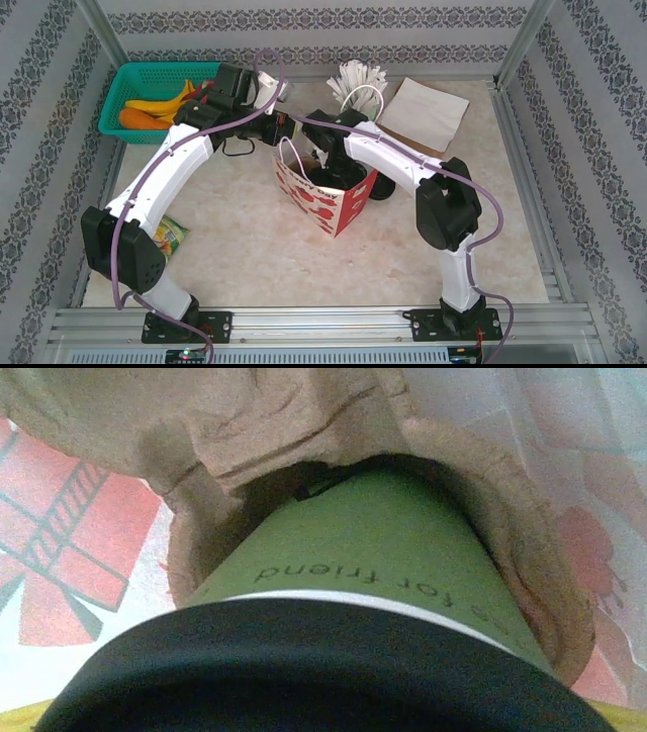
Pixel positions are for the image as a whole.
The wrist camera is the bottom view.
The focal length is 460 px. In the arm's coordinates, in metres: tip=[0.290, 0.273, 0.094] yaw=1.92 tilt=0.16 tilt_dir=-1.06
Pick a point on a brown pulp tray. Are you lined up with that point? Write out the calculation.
Brown pulp tray: pixel (316, 370)
Going straight down, the gripper lands at: (352, 538)
Error right in the image ≈ -0.008 m
Error up in the image ≈ 0.063 m
Image right, in the arm's axes = (cos(yaw), sin(yaw)) = (cos(1.92), sin(1.92)) = (-0.342, 0.940)
Image up, in the arm's axes = (-sin(yaw), cos(yaw)) = (-0.940, -0.342)
Move = error right * image right + error up * image up = -0.008 * (-0.342, 0.940) + 0.063 * (-0.940, -0.342) = (-0.056, -0.029) m
Goal = tip + move = (0.290, 0.273) + (-0.056, -0.029) = (0.234, 0.244) m
Length of the move = sqrt((-0.056)^2 + (-0.029)^2) = 0.063 m
Lined up (within 0.02 m)? 0.063 >= 0.02, so no
